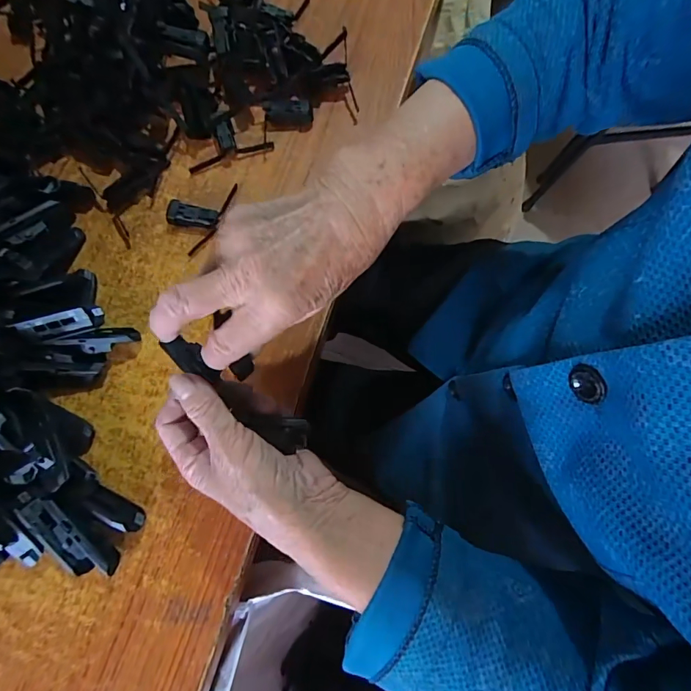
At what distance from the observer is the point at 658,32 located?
22.8cm

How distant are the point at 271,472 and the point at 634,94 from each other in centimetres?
32.7

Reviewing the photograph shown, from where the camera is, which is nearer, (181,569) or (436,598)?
(436,598)

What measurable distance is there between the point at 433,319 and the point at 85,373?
1.124 feet

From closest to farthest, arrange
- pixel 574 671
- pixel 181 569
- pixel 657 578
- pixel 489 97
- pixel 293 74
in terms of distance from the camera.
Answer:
pixel 657 578
pixel 574 671
pixel 489 97
pixel 181 569
pixel 293 74

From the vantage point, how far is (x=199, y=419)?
0.25 meters

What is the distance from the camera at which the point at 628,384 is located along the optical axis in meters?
0.19

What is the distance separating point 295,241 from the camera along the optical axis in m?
0.23

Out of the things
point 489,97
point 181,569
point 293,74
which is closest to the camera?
point 489,97

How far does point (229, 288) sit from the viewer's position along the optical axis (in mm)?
230

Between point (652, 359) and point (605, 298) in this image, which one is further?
point (605, 298)

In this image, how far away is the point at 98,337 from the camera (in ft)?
1.10

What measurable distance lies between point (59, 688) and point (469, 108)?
46.6 cm

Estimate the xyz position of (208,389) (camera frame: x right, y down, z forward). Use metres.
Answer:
(-0.086, 0.027, 0.262)

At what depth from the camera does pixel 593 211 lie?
1.04 m

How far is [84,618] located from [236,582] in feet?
0.36

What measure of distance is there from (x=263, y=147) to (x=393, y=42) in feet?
0.62

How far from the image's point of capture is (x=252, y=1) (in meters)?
0.45

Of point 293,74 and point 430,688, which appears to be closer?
point 430,688

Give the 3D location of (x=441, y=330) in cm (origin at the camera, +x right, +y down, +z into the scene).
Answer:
(10.7, -1.7, 46.7)

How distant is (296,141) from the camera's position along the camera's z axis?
1.366 feet

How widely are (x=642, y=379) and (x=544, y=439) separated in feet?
0.27

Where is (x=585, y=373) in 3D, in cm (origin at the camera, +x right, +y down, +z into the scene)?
(12.9, 1.5, 22.4)
